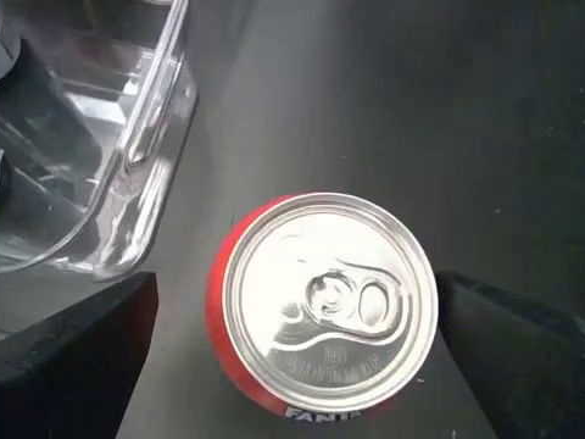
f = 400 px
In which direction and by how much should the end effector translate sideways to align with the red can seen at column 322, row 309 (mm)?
Right: 5 millimetres.
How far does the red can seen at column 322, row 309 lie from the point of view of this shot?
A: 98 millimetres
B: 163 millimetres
A
